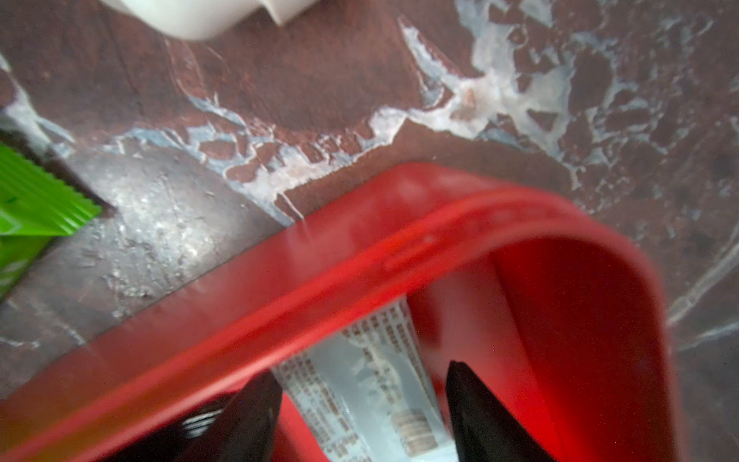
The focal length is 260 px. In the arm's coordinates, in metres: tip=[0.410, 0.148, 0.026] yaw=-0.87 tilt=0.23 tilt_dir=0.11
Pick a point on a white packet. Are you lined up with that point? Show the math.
White packet: pixel (379, 380)
Spot straight below the gripper: (364, 375)
Offset right in the picture ≈ 0.004 m
Offset up in the picture ≈ 0.006 m
Picture right, in the arm's axes = (cos(yaw), sin(yaw)) = (cos(-0.87), sin(-0.87)) = (0.645, -0.764)
Picture up, in the arm's axes = (-sin(yaw), cos(yaw)) = (0.764, 0.645)
Move = offset right · picture right + offset up · picture up = 0.004 · (0.645, -0.764) + 0.006 · (0.764, 0.645) = (0.007, 0.001) m
Target = tip + move = (0.410, 0.148) + (0.007, 0.001) = (0.417, 0.149) m
Distance to move = √(0.007² + 0.001²) = 0.007 m
Lined up (within 0.02 m)? 0.007 < 0.02, so yes
